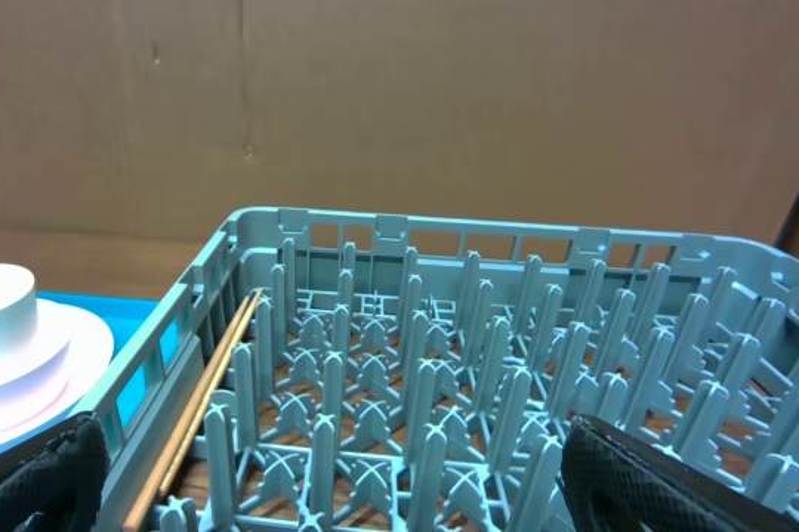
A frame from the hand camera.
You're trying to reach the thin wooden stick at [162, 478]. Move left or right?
left
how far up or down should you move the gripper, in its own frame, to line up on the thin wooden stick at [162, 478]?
15.1 centimeters down
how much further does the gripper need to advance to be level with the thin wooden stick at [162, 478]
approx. 12.2 centimeters
